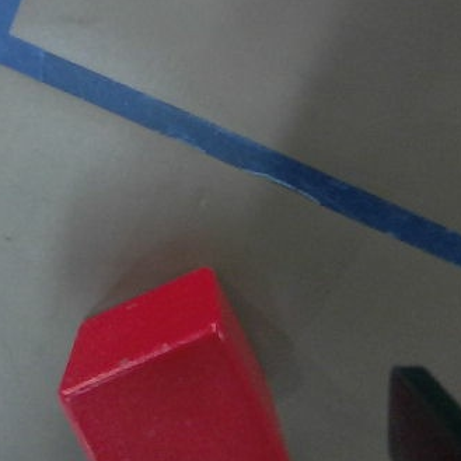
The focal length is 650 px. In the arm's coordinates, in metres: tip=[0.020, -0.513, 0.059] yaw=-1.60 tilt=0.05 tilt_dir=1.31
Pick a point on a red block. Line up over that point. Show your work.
Red block: at (175, 397)
Going straight down, the gripper lands at: (184, 364)
Gap right in the image ≈ -0.003 m
Gap up in the image ≈ -0.009 m
Image right, in the arm's axes = (cos(yaw), sin(yaw)) = (cos(-1.60), sin(-1.60)) = (-0.029, -1.000)
Image up, in the arm's axes = (-sin(yaw), cos(yaw)) = (1.000, -0.029)
Move = gap right × image right + gap up × image up = -0.003 × (-0.029, -1.000) + (-0.009) × (1.000, -0.029) = (-0.009, 0.003) m
Target = tip + move = (0.020, -0.513) + (-0.009, 0.003) = (0.011, -0.510) m
Distance to move = √((-0.009)² + 0.003²) = 0.009 m
Lined up before the move (within 0.02 m)? 0.009 < 0.02, so yes
